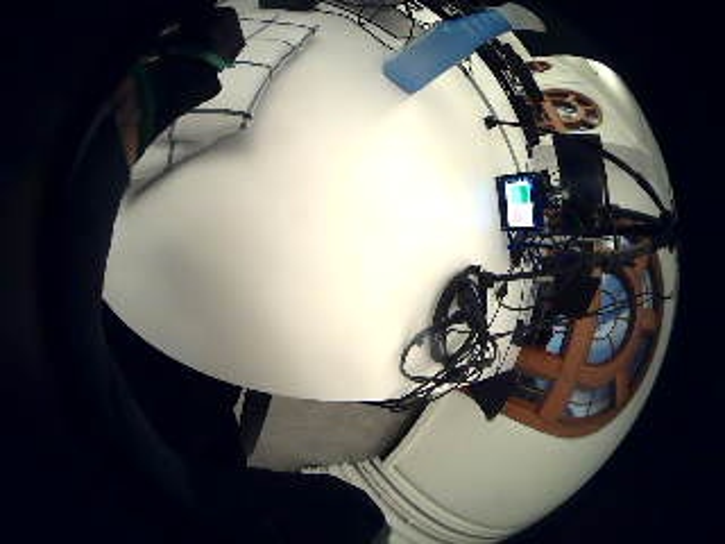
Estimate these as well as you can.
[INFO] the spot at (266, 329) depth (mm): 112
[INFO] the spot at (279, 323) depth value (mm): 118
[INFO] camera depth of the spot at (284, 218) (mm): 119
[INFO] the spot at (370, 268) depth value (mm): 161
